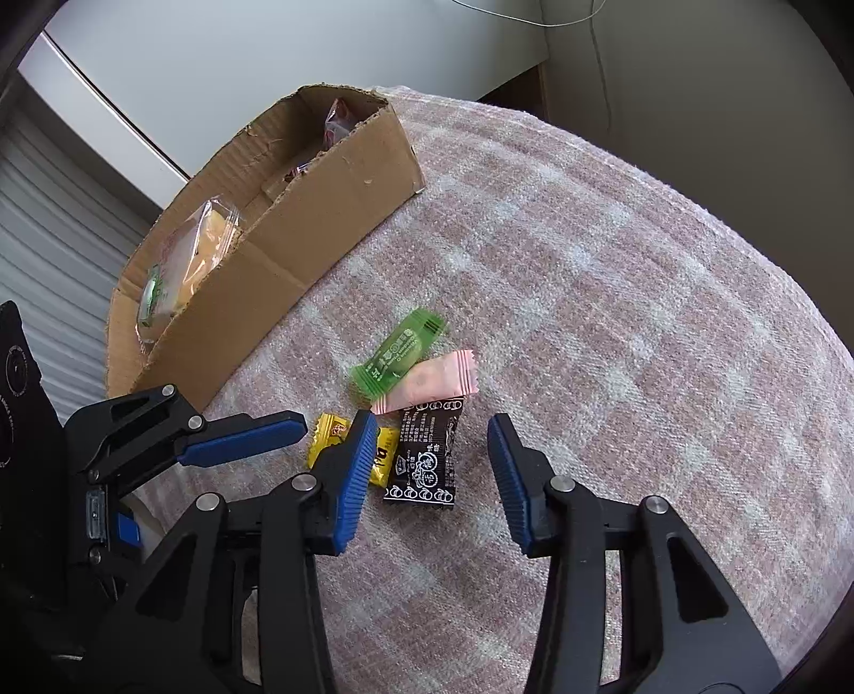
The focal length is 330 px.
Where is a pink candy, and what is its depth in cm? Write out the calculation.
Location: (427, 387)
Endpoints: (418, 363), (427, 403)
Size in the image = √((427 - 418)² + (403 - 363)²) = 41 px
Physical size ≈ 1.8 cm
Depth = focal length × physical size / size in the image = 330 × 1.8 / 41 = 14.5 cm
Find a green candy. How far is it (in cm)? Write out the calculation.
Location: (398, 358)
Endpoints: (357, 392), (437, 315)
Size in the image = √((437 - 357)² + (392 - 315)²) = 111 px
Physical size ≈ 5.3 cm
Depth = focal length × physical size / size in the image = 330 × 5.3 / 111 = 15.8 cm
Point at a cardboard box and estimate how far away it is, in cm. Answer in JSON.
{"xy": [299, 225], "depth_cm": 15.1}
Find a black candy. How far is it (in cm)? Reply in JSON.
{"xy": [427, 459], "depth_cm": 12.2}
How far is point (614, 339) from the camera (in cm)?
12.6
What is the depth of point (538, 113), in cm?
57.0
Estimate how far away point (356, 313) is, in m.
0.17
